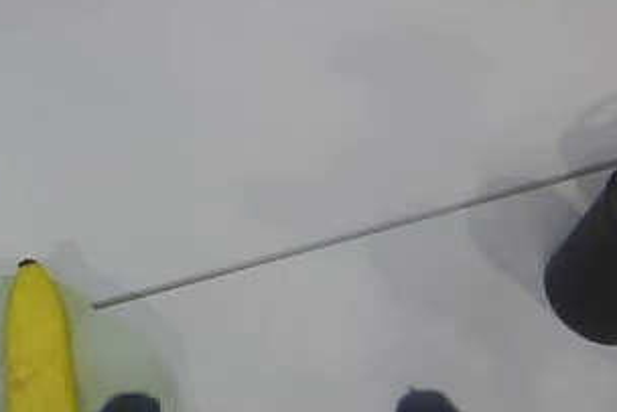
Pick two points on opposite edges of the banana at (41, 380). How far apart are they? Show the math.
Real span ≈ 3.7 cm
Endpoints: (7, 382), (76, 379)
Span in the image = sqrt((76 - 7)^2 + (382 - 379)^2) = 69 px
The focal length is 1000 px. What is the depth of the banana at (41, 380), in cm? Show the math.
Distance from the camera = focal length * real span / span in the image = 1000 * 3.7 / 69 = 53.6 cm
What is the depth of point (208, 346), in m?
0.62
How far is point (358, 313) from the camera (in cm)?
64.9
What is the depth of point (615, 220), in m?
0.59
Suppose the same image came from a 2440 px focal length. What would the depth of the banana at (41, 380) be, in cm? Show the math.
Distance from the camera = focal length * real span / span in the image = 2440 * 3.7 / 69 = 130.8 cm
